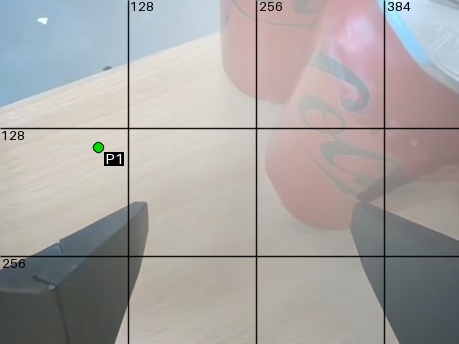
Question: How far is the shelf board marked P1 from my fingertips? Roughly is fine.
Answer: 0.11m

